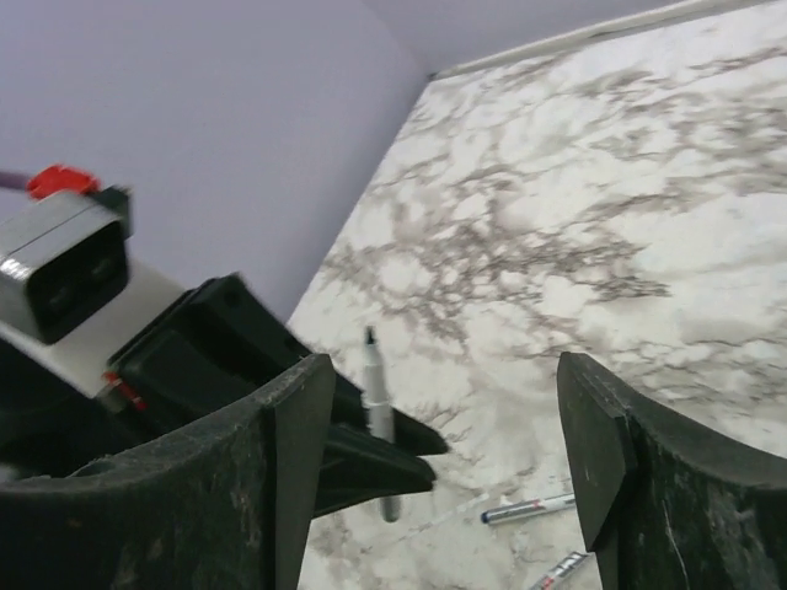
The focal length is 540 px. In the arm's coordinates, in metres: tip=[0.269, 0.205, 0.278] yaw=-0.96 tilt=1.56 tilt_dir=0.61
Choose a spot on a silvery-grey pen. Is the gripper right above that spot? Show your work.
Silvery-grey pen: pixel (374, 396)
Where the gripper would land: (719, 552)
Gap right in the picture: about -0.065 m
Gap up in the picture: about 0.027 m
Picture right, in the arm's axes = (cos(yaw), sin(yaw)) = (cos(-0.96), sin(-0.96)) = (0.574, -0.819)
Picture up, in the arm's axes = (-sin(yaw), cos(yaw)) = (0.819, 0.574)
Move = gap right * picture right + gap up * picture up = -0.065 * (0.574, -0.819) + 0.027 * (0.819, 0.574) = (-0.015, 0.069) m
Goal = tip + move = (0.269, 0.205) + (-0.015, 0.069) = (0.254, 0.274) m
Distance to move = sqrt((-0.015)^2 + 0.069^2) = 0.071 m
Lined up (within 0.02 m)? 0.071 >= 0.02, so no
